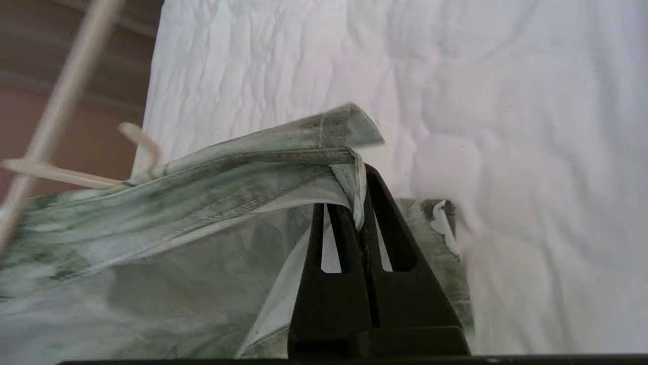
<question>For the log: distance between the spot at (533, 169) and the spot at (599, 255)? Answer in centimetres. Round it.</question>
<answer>6cm</answer>
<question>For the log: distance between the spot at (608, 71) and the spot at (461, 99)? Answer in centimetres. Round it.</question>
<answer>8cm</answer>
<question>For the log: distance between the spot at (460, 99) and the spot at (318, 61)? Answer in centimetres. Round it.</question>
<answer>18cm</answer>
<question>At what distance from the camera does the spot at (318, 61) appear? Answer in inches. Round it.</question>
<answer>15in</answer>
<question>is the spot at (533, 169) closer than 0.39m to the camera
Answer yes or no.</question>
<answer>Yes</answer>
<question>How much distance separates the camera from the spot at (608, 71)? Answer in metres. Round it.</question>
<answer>0.18m</answer>
